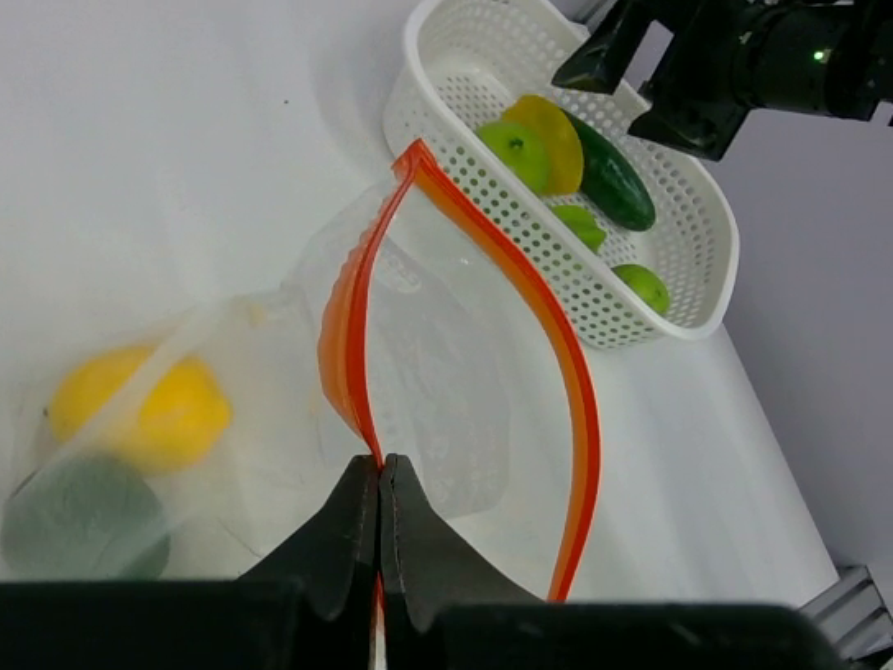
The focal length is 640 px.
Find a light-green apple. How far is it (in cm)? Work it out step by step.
Position in the image: (511, 142)
Opposite edges: (494, 122), (548, 177)
Span in pixels = √((548 − 494)² + (177 − 122)²) = 77 px
Real span ≈ 6.2 cm
Depth = focal length × real span / span in pixels = 640 × 6.2 / 77 = 51.5 cm
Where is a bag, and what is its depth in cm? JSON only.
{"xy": [187, 442], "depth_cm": 32.6}
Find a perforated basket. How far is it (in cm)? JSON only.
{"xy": [478, 51], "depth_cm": 62.6}
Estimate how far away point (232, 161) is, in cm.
46.0
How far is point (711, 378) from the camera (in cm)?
65.9
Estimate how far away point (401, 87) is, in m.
0.489
